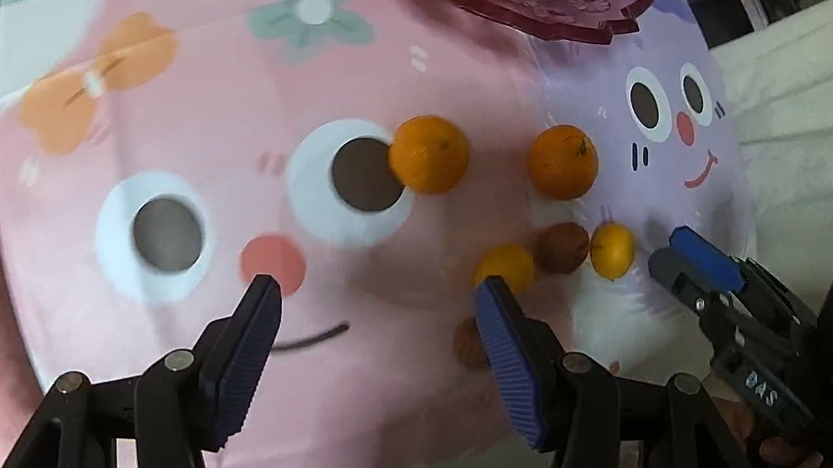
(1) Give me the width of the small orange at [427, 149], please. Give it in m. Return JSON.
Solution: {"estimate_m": 0.039}
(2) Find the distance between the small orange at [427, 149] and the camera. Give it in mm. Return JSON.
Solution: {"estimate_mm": 187}
